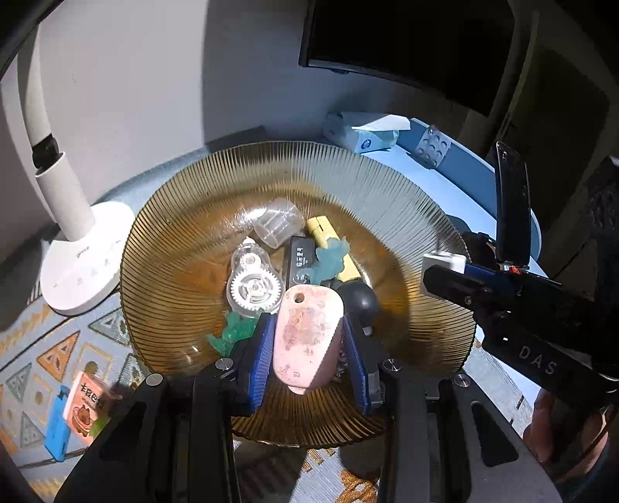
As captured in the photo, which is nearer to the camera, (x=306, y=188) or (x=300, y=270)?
(x=300, y=270)

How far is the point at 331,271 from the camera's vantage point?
7.35 inches

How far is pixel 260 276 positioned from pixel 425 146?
0.45m

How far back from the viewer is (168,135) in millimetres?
255

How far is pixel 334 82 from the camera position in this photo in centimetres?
34.5

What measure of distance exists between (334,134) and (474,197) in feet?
1.02

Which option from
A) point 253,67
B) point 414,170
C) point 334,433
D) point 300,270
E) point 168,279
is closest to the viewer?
point 334,433

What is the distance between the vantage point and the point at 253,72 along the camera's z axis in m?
0.26

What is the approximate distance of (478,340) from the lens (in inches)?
7.67

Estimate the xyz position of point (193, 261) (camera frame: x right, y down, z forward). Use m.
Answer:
(-0.100, 0.003, 0.193)

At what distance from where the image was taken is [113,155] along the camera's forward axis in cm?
21.5

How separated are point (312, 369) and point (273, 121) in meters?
0.38

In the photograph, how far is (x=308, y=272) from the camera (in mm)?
189

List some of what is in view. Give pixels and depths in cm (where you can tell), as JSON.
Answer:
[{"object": "clear tape dispenser", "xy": [253, 284]}, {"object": "pink oval case", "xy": [308, 333], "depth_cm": 11.2}, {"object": "amber ribbed dish", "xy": [406, 201], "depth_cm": 22.7}]

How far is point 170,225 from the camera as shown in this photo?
0.578 feet

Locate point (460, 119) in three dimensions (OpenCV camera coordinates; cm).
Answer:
(67.7, -61.1, 75.4)

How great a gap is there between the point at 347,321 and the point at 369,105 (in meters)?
0.51

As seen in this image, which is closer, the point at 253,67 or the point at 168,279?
the point at 168,279
